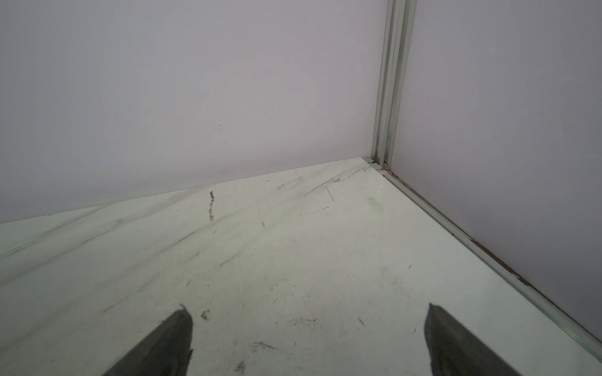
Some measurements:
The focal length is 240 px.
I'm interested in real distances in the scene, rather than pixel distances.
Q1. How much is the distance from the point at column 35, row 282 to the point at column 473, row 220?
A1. Close to 52.5 centimetres.

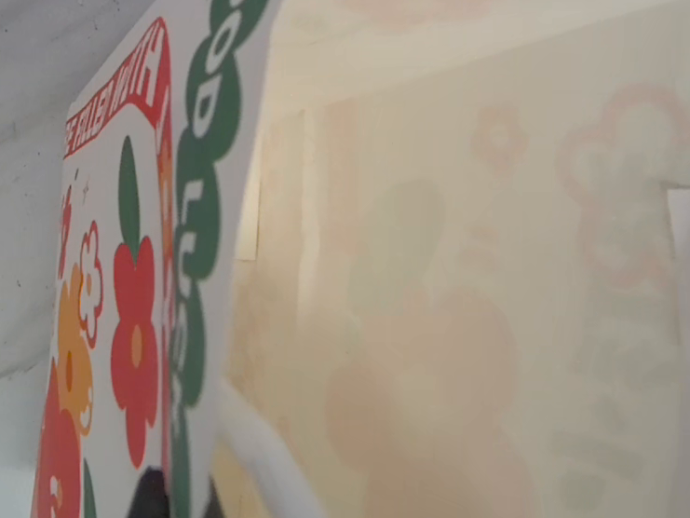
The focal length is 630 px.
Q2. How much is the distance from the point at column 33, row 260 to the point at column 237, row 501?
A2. Close to 26.0 centimetres.

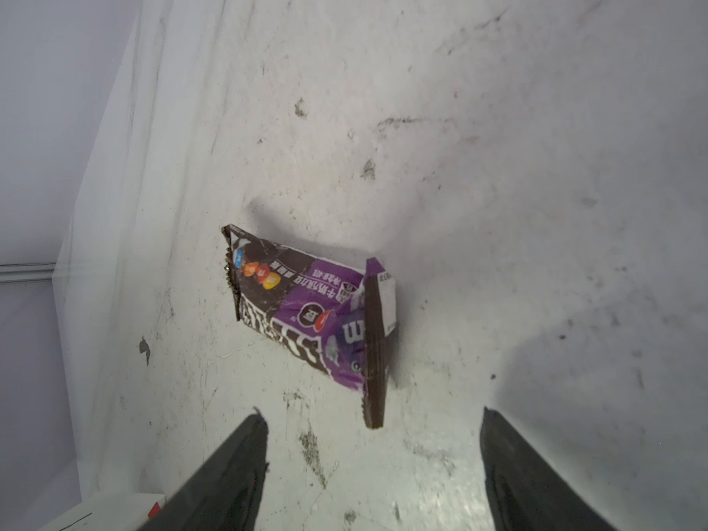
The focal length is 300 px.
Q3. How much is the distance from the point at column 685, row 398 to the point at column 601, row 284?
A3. Close to 3.1 centimetres.

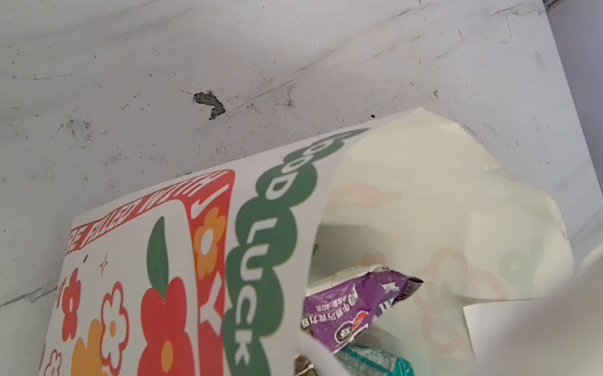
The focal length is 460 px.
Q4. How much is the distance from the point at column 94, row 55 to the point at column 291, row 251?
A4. Close to 36.5 centimetres.

